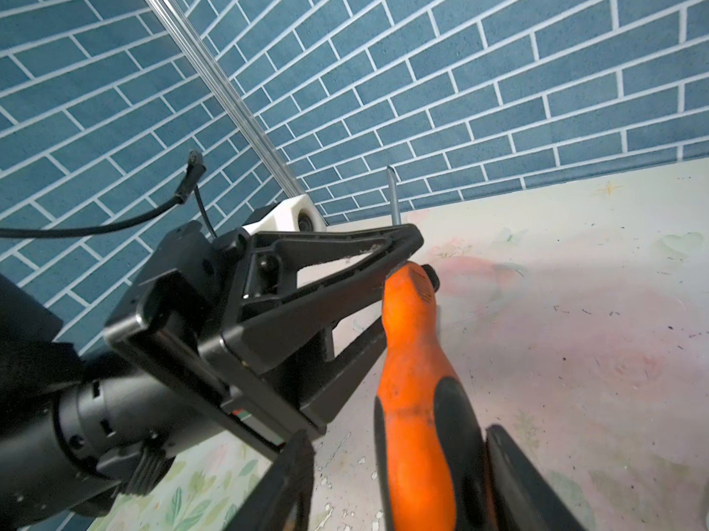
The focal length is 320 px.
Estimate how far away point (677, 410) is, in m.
0.25
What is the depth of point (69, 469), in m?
0.13
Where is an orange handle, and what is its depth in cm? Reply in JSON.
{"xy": [425, 423], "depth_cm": 8.2}
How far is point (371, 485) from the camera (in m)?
0.33
